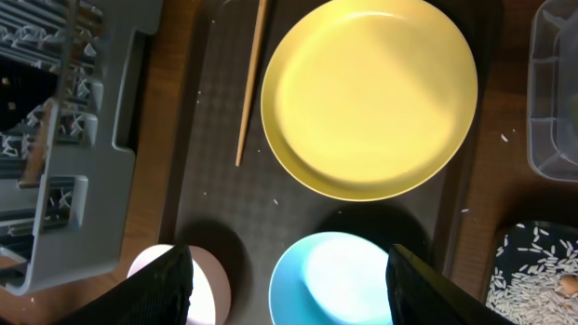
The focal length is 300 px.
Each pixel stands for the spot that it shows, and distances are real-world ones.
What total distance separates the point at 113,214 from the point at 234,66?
23.8 cm

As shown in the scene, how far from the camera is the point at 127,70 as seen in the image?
0.363m

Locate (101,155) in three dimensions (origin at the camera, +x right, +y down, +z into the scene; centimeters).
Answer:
(-21.9, -0.9, 34.9)

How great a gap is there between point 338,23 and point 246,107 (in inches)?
4.83

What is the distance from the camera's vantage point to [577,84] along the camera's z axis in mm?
219

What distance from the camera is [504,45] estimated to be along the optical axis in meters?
0.240

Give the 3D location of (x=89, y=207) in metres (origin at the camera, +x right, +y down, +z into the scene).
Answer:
(-0.232, 0.052, 0.347)

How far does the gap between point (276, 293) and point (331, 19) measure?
25.7 centimetres

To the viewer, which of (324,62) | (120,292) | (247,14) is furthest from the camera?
(247,14)

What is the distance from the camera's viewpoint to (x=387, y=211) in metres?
0.269

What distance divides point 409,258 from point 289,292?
0.712 ft

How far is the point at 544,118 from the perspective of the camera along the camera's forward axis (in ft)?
0.746

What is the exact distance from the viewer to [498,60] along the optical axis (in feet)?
0.794

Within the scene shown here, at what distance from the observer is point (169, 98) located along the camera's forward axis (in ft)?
1.216

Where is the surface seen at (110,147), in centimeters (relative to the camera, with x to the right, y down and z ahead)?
(-21.4, -1.8, 35.7)

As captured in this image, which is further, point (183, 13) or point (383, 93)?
point (183, 13)

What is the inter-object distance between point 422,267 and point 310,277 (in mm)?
228

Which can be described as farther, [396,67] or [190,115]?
[190,115]

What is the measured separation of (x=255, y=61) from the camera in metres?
0.317

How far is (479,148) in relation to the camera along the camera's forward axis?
0.806 ft

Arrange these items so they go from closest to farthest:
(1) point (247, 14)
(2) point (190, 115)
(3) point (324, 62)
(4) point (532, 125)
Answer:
(4) point (532, 125) → (3) point (324, 62) → (1) point (247, 14) → (2) point (190, 115)

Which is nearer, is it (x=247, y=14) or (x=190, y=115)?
(x=247, y=14)

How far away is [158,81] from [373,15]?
26.6 centimetres
